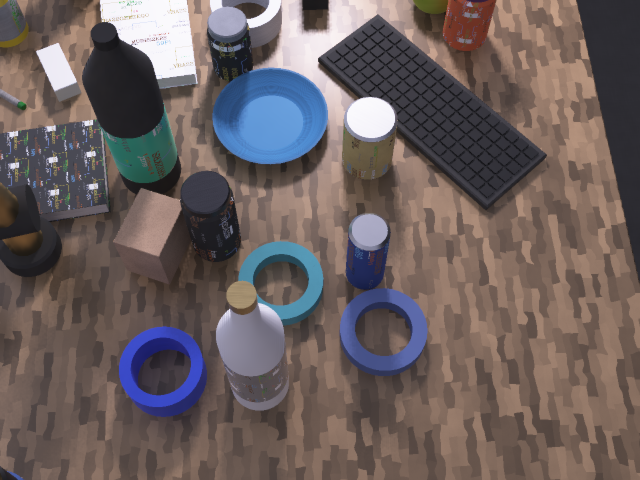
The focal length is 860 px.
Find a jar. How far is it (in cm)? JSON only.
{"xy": [210, 215], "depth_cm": 107.3}
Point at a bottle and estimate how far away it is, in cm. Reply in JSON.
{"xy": [253, 349], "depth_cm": 92.1}
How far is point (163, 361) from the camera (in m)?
1.13
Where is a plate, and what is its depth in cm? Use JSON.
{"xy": [270, 115], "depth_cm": 130.0}
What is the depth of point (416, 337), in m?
1.12
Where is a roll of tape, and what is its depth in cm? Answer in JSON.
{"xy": [396, 305], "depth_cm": 114.4}
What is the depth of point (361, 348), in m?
1.12
